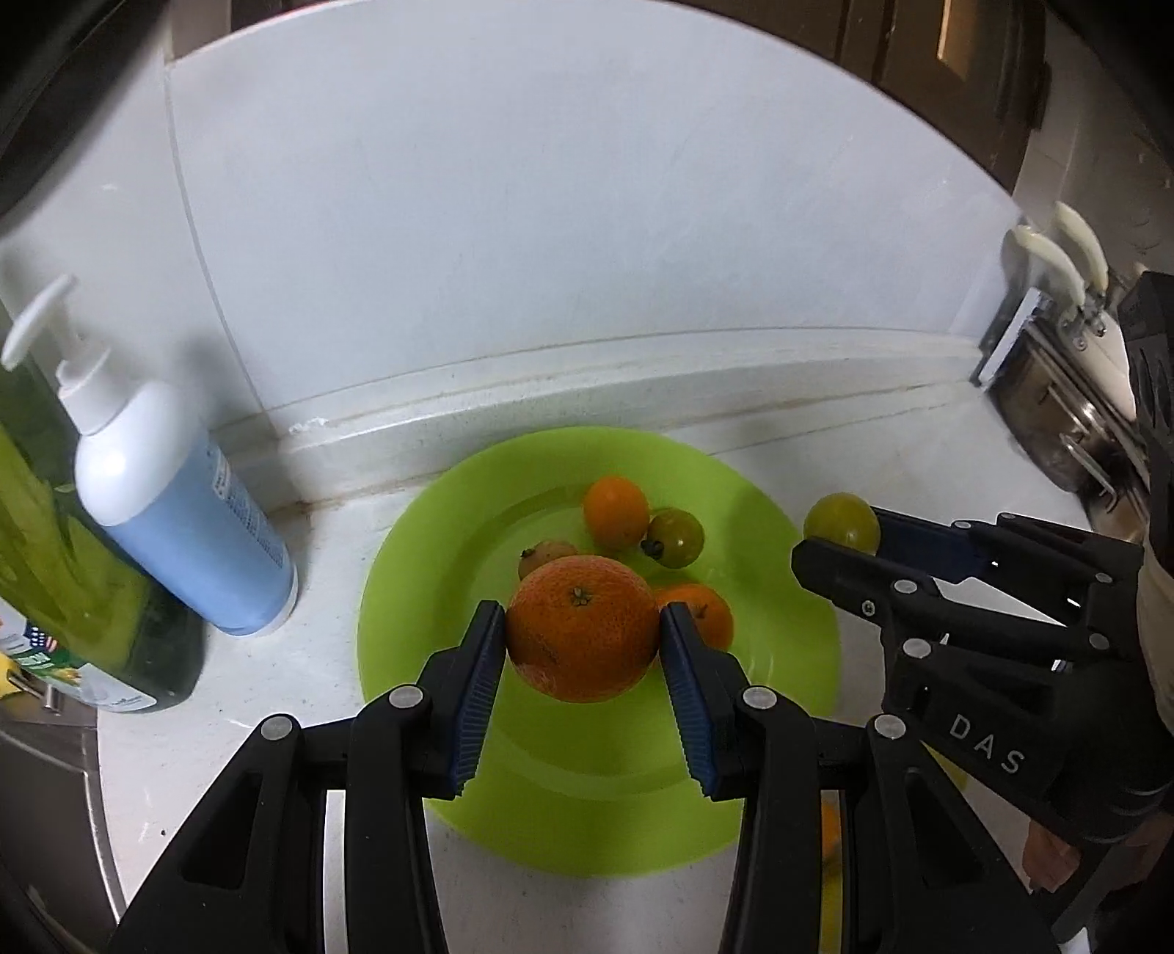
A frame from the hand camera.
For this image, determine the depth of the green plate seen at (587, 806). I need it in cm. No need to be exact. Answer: about 15 cm
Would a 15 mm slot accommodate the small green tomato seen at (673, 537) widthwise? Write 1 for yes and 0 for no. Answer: 0
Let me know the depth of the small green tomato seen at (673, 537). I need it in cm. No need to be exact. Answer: about 21 cm
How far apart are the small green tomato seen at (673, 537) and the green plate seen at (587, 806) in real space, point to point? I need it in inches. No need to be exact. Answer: about 5 in
